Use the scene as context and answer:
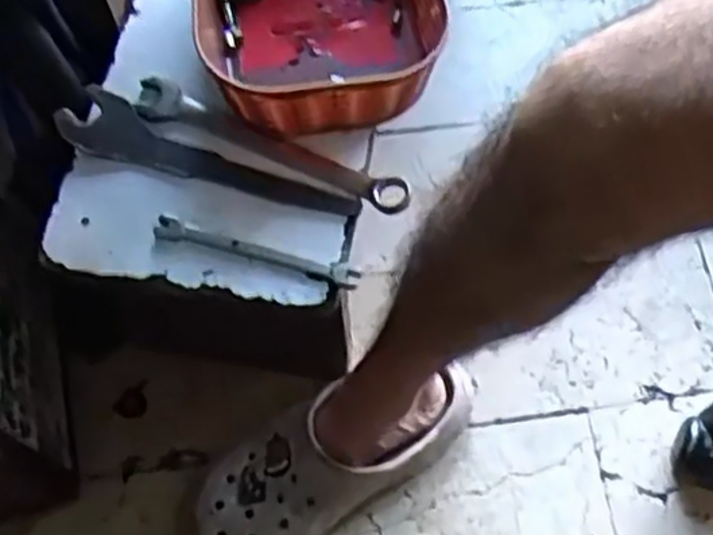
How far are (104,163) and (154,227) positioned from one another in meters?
0.062

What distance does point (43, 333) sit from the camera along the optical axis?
74.2cm

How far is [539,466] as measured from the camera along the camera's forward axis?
2.409 feet

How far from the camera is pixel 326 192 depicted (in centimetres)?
57.4

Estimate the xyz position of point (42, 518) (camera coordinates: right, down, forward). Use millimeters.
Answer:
(-255, 204, 728)

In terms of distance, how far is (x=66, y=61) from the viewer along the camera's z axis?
58.9cm

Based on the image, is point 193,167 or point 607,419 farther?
point 607,419

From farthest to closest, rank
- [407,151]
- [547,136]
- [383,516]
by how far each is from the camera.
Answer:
[407,151]
[383,516]
[547,136]

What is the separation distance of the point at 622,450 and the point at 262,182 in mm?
400

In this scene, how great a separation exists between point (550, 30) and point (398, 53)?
0.380 meters

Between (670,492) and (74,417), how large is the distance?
517mm

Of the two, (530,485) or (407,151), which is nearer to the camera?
(530,485)

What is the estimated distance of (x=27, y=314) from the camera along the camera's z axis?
0.732 meters

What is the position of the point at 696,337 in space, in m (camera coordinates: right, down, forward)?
(0.316, 0.066, 0.777)

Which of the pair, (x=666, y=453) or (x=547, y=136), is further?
(x=666, y=453)

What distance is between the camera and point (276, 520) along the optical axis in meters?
0.666

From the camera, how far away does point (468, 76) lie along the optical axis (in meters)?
0.903

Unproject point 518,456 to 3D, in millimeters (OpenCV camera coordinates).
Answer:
(140, 164, 737)

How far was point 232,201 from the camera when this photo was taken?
1.883ft

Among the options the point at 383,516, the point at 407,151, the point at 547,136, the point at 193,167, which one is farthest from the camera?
the point at 407,151

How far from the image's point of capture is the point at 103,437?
30.10 inches

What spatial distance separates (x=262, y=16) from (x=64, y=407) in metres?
0.369

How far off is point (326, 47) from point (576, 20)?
42.8cm
